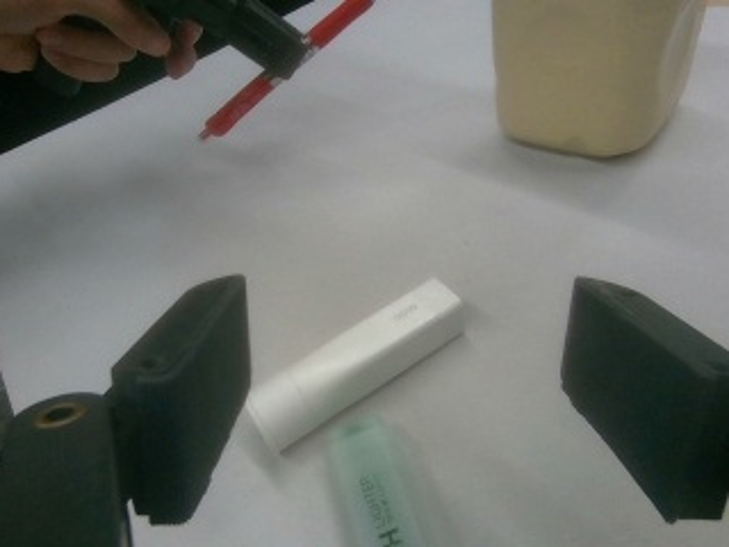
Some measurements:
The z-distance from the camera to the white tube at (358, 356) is 0.180 m.
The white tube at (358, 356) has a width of 0.024 m.
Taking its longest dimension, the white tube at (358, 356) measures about 0.087 m.
